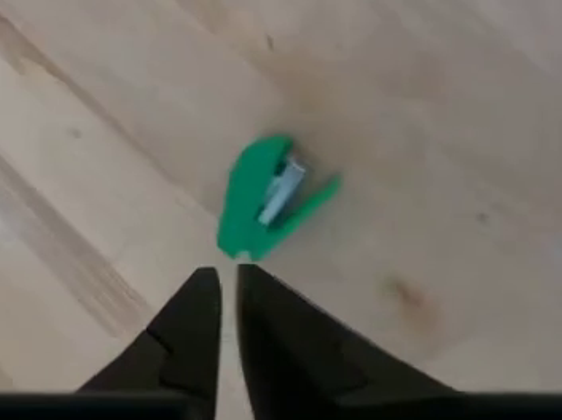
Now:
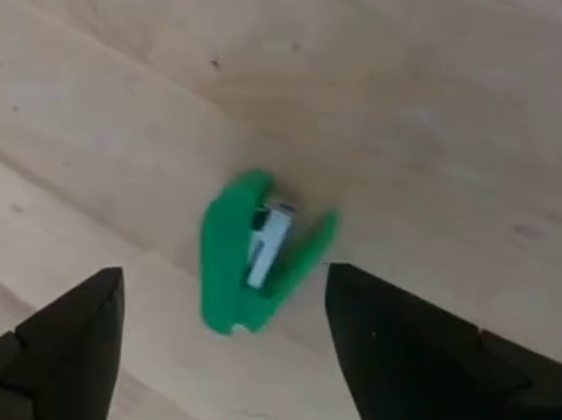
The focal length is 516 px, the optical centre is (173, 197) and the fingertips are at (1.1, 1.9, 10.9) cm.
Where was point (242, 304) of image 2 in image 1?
[251, 235]
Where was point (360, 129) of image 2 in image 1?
[372, 113]
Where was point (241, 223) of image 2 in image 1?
[263, 170]
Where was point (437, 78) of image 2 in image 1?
[437, 86]
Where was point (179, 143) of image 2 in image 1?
[225, 100]
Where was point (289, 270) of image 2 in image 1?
[293, 215]
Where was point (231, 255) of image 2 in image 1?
[250, 195]
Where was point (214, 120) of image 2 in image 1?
[259, 86]
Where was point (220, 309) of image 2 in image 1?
[232, 236]
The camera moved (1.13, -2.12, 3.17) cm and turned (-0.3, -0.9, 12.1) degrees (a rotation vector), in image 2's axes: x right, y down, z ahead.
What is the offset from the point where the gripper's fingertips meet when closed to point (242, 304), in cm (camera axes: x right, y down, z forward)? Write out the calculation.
Match in image 1: (251, 235)
Lens distortion: small
Corrected for the turn = (251, 235) rotated by (0.3, 0.9, -12.1) degrees = (265, 214)
Shift in y = 214 - 304 = -90 px
Pixels from centre = 214 - 197 = 17 px
Depth = (focal length * move down - pixels from centre * move ahead) / shift = (516 * (-2.12) - 17 * 3.17) / (-90) = (-1093.92 - 53.89) / (-90) = -1147.81 / (-90) = 12.8 cm
Right of the camera = (x - centre x) * depth / focal length = (242 - 173) * 12.8 / 516 = 1.7 cm
Down from the camera = (y - centre y) * depth / focal length = (304 - 197) * 12.8 / 516 = 2.7 cm
From the fingertips = (right, down, depth) - fingertips = (1.7, 2.7, 12.8) - (1.1, 1.9, 10.9) = (0.6, 0.8, 1.9) cm
Is that point where the fingertips would close? maybe
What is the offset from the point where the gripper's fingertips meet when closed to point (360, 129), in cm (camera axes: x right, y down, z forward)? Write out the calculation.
Match in image 1: (372, 113)
Lens distortion: small
Corrected for the turn = (372, 113) rotated by (0.3, 0.9, -12.1) degrees = (359, 69)
Shift in y = 69 - 129 = -60 px
Pixels from centre = 69 - 197 = -128 px
Depth = (focal length * move down - pixels from centre * move ahead) / shift = (516 * (-2.12) - (-128) * 3.17) / (-60) = (-1093.92 - (-405.76)) / (-60) = -688.16 / (-60) = 11.5 cm
Right of the camera = (x - centre x) * depth / focal length = (360 - 173) * 11.5 / 516 = 4.2 cm
Down from the camera = (y - centre y) * depth / focal length = (129 - 197) * 11.5 / 516 = -1.5 cm
From the fingertips = (right, down, depth) - fingertips = (4.2, -1.5, 11.5) - (1.1, 1.9, 10.9) = (3.1, -3.4, 0.6) cm
Is that point where the fingertips would close? no
